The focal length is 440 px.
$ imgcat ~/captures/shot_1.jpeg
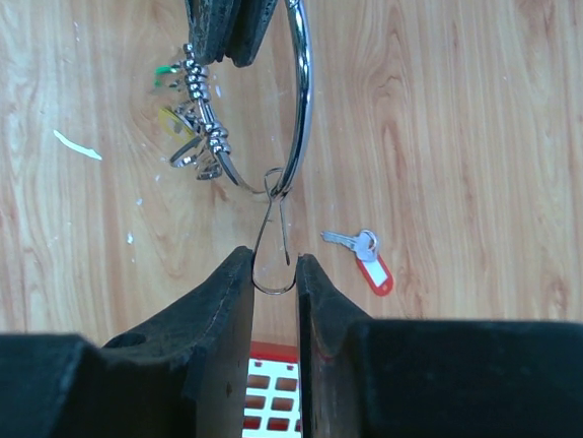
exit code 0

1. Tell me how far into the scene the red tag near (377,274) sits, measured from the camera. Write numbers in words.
thirty-seven centimetres
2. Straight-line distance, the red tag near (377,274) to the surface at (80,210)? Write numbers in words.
twenty-four centimetres
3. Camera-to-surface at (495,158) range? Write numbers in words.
forty-two centimetres
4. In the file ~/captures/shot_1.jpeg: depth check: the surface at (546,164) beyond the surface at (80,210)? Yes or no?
yes
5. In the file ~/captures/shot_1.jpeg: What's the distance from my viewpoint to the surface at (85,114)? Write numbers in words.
twenty-nine centimetres
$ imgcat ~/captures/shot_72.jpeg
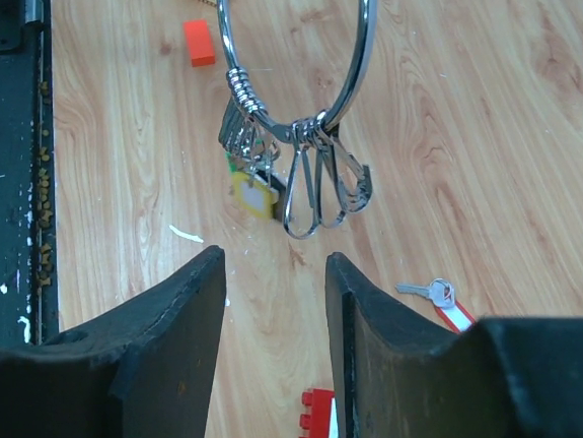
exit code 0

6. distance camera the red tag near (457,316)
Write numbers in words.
thirty-eight centimetres
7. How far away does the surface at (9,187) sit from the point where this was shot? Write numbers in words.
thirty-nine centimetres
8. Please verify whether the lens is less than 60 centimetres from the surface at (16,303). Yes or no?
yes
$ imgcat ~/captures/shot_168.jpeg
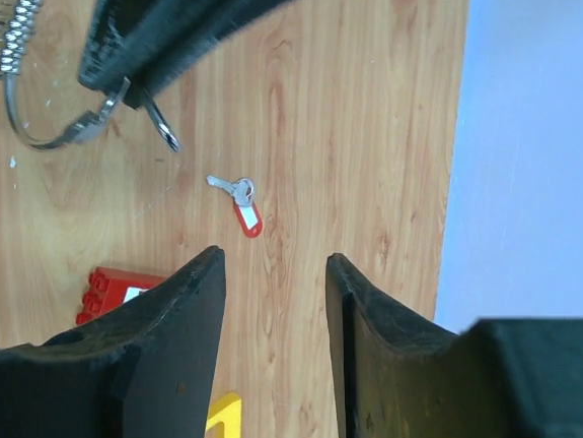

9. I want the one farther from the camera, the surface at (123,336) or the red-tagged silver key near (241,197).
the red-tagged silver key near (241,197)
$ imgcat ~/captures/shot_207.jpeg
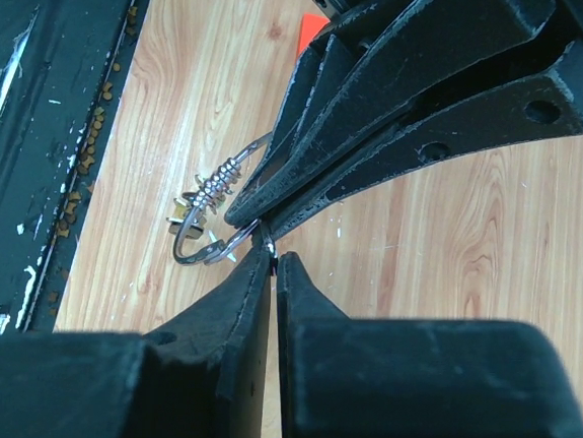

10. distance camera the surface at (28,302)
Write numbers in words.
thirty-three centimetres
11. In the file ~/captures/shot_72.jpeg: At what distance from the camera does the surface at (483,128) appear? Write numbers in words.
forty-six centimetres
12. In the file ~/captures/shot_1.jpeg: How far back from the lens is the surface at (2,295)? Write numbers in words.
twenty-eight centimetres
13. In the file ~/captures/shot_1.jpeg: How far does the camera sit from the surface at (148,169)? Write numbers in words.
thirty-one centimetres
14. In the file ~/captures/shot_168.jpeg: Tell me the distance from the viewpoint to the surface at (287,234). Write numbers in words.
forty-six centimetres
